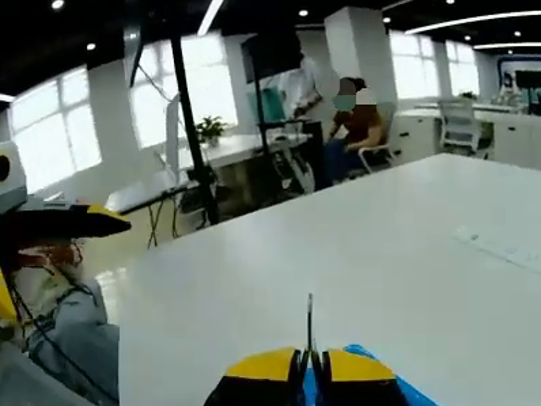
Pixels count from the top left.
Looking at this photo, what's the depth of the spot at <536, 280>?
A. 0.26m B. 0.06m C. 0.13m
A

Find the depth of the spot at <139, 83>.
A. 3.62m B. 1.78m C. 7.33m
A

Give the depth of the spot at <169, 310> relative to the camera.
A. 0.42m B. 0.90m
A

